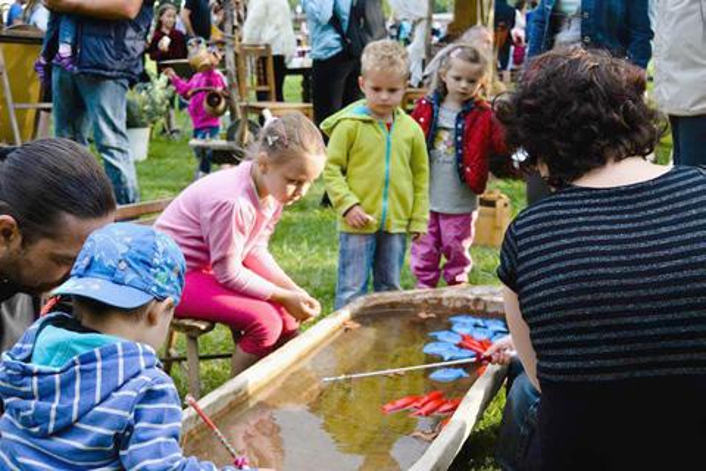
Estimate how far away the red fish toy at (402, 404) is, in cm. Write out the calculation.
Edge pixels: (382, 408), (421, 398)
True size ≈ 15.1 cm
Apparent size = √((421 − 382)² + (408 − 398)²) = 40 px
Focal length ≈ 900 px
Distance = focal length × true size / apparent size = 900 × 15.1 / 40 = 339.8 cm
